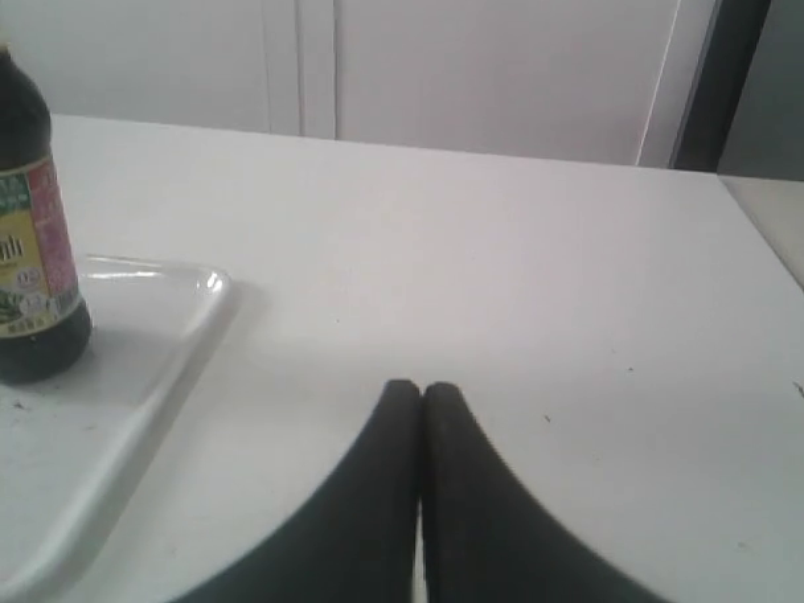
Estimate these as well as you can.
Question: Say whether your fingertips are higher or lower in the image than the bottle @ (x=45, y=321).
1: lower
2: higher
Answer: 1

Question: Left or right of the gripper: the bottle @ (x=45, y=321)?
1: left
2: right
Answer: 1

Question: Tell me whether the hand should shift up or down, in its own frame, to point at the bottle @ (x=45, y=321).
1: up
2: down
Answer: 2

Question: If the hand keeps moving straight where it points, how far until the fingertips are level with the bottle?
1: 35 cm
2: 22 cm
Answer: 2

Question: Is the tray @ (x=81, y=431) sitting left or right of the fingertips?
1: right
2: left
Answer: 2

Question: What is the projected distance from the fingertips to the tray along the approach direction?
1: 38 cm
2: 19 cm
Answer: 2

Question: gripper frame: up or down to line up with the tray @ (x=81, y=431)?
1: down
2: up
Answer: 1

